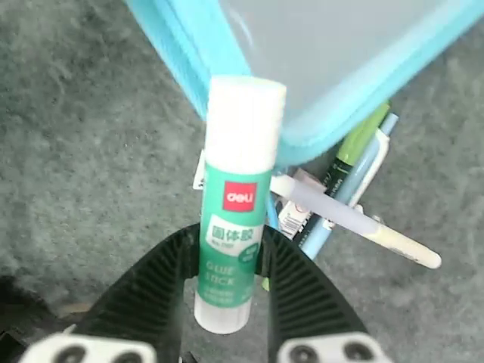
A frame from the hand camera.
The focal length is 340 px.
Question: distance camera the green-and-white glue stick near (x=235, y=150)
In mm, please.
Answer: 98mm

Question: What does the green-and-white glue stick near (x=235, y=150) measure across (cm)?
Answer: 2.1cm

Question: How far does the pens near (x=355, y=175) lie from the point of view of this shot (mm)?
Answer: 200mm

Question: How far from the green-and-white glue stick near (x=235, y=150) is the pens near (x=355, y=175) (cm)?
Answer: 12.2cm

